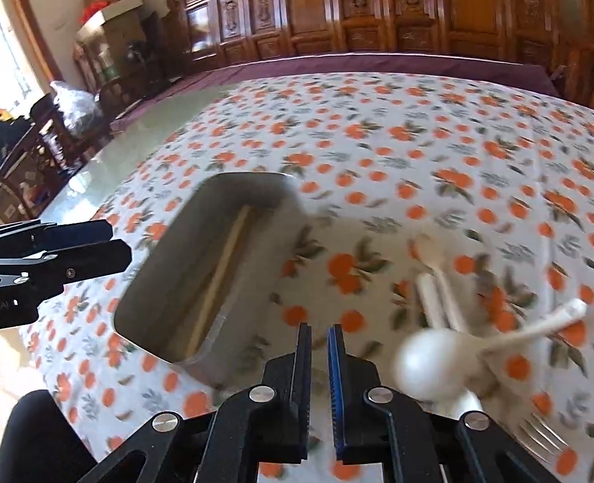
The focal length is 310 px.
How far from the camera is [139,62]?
1491 mm

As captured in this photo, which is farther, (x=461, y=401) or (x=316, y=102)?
(x=316, y=102)

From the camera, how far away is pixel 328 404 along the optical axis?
207mm

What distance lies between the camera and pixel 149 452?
0.174ft

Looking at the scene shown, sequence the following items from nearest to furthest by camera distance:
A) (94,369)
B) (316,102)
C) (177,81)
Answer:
(94,369) < (316,102) < (177,81)

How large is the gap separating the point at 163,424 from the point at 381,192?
12.63 inches

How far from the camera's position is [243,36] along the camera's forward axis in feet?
4.48

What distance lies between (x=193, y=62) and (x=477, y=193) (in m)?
1.90

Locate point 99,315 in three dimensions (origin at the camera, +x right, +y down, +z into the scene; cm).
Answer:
(-25.5, 9.0, 33.0)

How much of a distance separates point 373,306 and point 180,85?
1.74 metres

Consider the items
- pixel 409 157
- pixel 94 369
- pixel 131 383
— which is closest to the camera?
pixel 131 383

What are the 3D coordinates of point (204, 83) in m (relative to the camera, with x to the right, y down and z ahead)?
(-0.462, -0.781, 1.344)

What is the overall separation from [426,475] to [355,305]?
0.691 ft

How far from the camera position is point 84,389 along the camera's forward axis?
0.860 ft

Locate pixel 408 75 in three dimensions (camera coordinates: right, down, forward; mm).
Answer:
(232, -361, 567)

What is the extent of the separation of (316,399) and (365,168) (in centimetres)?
27.7

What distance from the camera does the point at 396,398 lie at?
0.245 ft

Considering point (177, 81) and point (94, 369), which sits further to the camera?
point (177, 81)

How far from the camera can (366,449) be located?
0.06m

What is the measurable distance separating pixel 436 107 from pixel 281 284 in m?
0.39

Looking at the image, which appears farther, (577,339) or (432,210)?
(432,210)

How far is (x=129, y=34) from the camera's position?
1.46 metres

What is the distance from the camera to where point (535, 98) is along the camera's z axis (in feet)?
1.39
